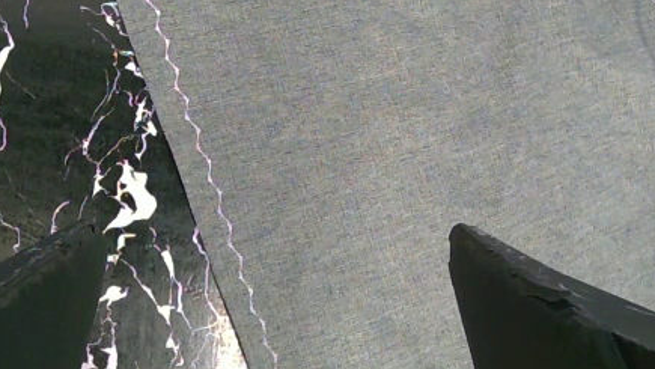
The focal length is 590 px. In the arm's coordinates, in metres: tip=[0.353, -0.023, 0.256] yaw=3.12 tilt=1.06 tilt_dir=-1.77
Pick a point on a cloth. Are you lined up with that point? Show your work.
Cloth: at (408, 26)
Going straight down, the gripper lands at: (168, 246)
Gap right in the image ≈ 0.173 m
Gap up in the image ≈ 0.172 m
Image right, in the arm's axes = (cos(yaw), sin(yaw)) = (cos(3.12), sin(3.12)) = (-1.000, 0.022)
Image up, in the arm's axes = (-sin(yaw), cos(yaw)) = (-0.022, -1.000)
Move = gap right * image right + gap up * image up = 0.173 * (-1.000, 0.022) + 0.172 * (-0.022, -1.000) = (-0.177, -0.168) m
New position = tip + move = (0.353, -0.023) + (-0.177, -0.168) = (0.176, -0.191) m
Length of the move = sqrt((-0.177)^2 + (-0.168)^2) = 0.244 m
Lined up (within 0.02 m)? 0.244 >= 0.02, so no
